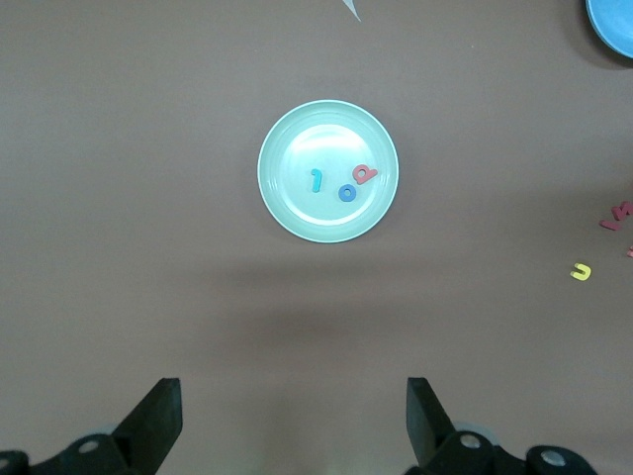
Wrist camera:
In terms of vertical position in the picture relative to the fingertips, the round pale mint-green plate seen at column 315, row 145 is further up.
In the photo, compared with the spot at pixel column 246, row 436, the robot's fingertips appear higher.
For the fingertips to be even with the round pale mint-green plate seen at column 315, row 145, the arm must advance 15.9 in.
